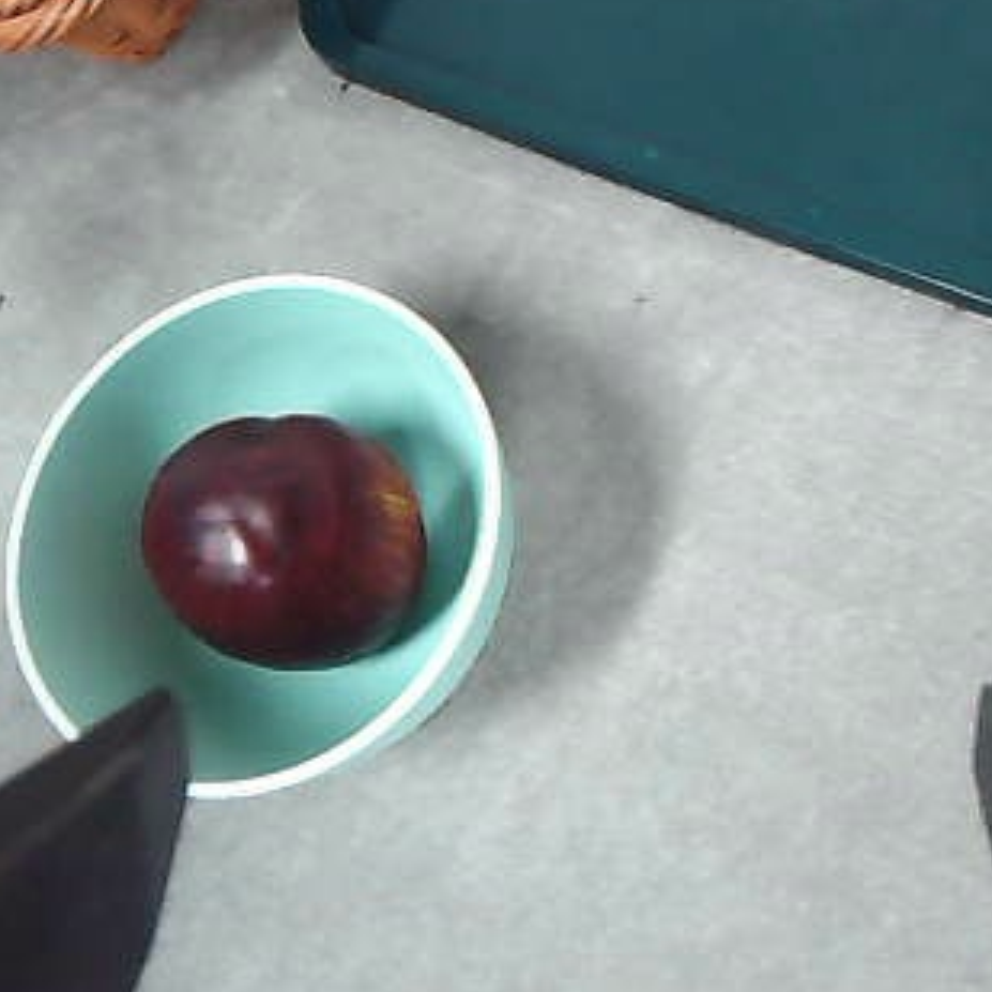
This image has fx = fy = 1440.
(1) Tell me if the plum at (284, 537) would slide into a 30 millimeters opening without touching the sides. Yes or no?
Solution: No
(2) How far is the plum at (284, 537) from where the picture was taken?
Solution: Roughly 317 millimeters
